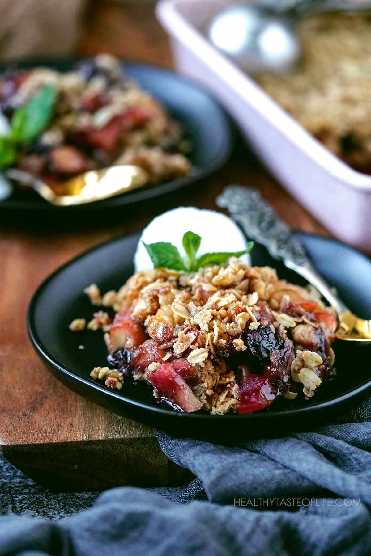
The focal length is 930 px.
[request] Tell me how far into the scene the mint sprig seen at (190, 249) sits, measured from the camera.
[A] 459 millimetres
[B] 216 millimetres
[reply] A
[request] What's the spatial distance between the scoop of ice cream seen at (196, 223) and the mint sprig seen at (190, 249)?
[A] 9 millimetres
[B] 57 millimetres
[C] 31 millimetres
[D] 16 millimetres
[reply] C
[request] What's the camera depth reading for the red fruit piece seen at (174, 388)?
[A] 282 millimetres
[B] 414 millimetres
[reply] B
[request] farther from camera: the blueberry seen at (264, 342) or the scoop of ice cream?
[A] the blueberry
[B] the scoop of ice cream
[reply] B
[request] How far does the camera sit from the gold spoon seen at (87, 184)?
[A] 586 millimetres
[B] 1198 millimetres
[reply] A
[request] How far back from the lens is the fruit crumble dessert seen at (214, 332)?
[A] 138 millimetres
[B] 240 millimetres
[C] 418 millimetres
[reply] C
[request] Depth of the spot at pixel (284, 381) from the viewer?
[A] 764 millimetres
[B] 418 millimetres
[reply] B
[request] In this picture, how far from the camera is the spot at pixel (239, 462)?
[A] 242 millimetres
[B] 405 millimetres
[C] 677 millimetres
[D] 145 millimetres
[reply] B
